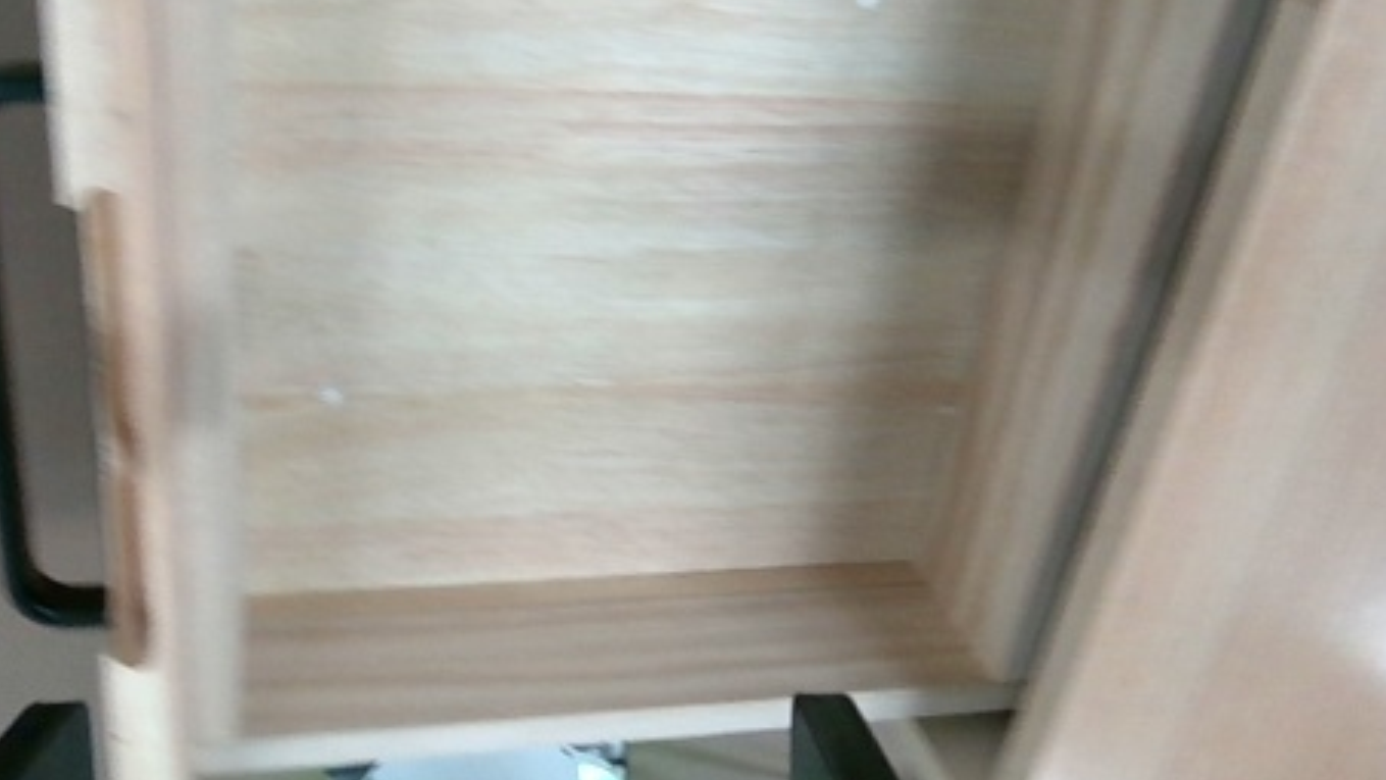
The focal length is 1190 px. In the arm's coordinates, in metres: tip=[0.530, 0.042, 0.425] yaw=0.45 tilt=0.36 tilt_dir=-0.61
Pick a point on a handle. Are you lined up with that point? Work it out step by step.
Handle: pixel (41, 598)
Spot straight below the gripper: (345, 133)
Error right in the picture: about -0.099 m
Error up in the picture: about -0.112 m
Picture right, in the arm's axes = (cos(yaw), sin(yaw)) = (cos(0.45), sin(0.45)) = (0.900, 0.435)
Picture up, in the arm's axes = (-sin(yaw), cos(yaw)) = (-0.435, 0.900)
Move = error right * picture right + error up * picture up = -0.099 * (0.900, 0.435) + (-0.112) * (-0.435, 0.900) = (-0.040, -0.144) m
New position = tip + move = (0.530, 0.042) + (-0.040, -0.144) = (0.490, -0.102) m
Length of the move = sqrt((-0.040)^2 + (-0.144)^2) = 0.149 m
Lined up (within 0.02 m)? 0.149 >= 0.02, so no
